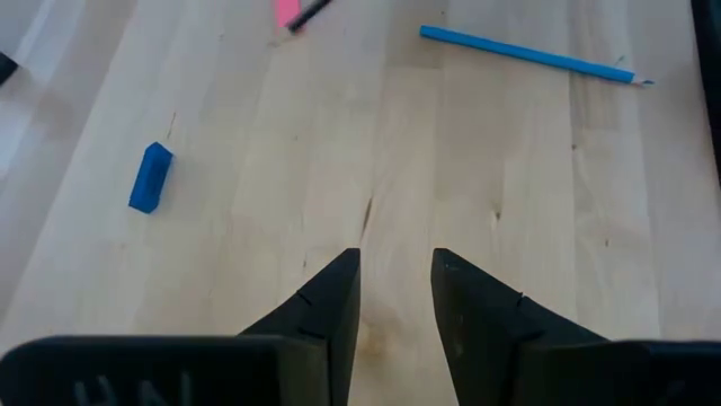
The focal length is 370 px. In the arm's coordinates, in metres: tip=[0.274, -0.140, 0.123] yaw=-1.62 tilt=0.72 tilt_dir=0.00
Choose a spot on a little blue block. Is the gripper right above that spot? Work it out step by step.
Little blue block: pixel (151, 178)
Spot straight below the gripper: (389, 312)
Offset right in the image ≈ -0.167 m
Offset up in the image ≈ 0.091 m
Image right, in the arm's axes = (cos(yaw), sin(yaw)) = (cos(-1.62), sin(-1.62)) = (-0.049, -0.999)
Image up, in the arm's axes = (-sin(yaw), cos(yaw)) = (0.999, -0.049)
Move = offset right × image right + offset up × image up = -0.167 × (-0.049, -0.999) + 0.091 × (0.999, -0.049) = (0.099, 0.162) m
Goal = tip + move = (0.274, -0.140) + (0.099, 0.162) = (0.373, 0.022) m
Distance to move = √(0.099² + 0.162²) = 0.190 m
Lined up (within 0.02 m)? 0.190 ≥ 0.02, so no
